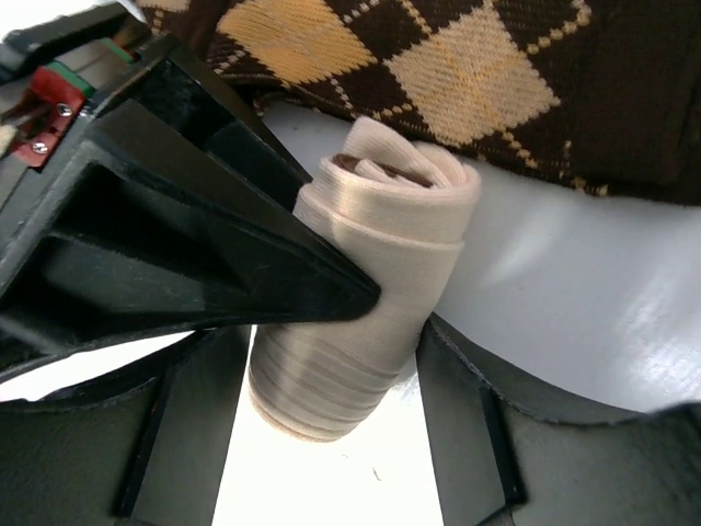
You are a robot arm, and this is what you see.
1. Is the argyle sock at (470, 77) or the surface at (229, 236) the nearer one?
The surface at (229, 236)
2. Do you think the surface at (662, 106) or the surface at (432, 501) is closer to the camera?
The surface at (662, 106)
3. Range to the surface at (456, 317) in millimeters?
~146 millimetres
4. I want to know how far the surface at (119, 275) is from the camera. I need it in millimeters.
~100 millimetres
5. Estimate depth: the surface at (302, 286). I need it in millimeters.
~107 millimetres
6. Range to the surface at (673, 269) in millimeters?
~115 millimetres
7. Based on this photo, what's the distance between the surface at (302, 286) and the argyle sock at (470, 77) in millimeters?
~76 millimetres
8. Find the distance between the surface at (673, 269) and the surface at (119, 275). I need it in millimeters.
~142 millimetres
